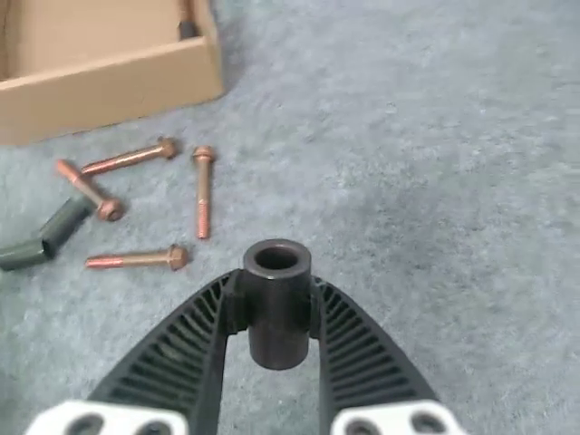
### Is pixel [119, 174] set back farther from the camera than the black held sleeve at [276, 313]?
Yes

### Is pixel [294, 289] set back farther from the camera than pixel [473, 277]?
No

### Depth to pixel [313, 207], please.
0.325 meters

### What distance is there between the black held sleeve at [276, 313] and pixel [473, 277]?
0.233 meters

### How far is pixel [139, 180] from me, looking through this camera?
0.332 meters

